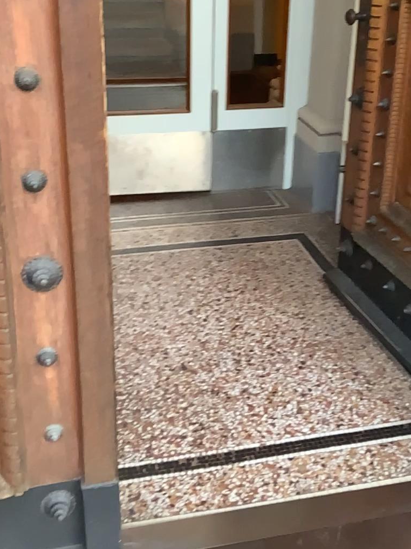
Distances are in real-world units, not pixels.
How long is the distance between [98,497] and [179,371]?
2.88 feet

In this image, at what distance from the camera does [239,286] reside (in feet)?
11.0

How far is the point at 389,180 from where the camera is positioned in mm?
2933

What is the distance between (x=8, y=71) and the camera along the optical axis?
1502mm

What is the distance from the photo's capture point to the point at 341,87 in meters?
3.94

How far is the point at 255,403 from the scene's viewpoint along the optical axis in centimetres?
267

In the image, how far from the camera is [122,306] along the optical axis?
3.20m

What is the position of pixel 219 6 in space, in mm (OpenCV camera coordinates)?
(64, -1212, 3880)

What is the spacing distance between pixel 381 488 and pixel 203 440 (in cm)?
52

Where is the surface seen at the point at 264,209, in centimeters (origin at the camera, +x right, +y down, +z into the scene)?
(27, -31, 403)

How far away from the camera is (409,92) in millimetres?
2763

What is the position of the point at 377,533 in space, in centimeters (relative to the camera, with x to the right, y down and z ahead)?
(43, 64, 214)

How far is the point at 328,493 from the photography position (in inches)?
90.3

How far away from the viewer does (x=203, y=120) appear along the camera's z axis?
400cm
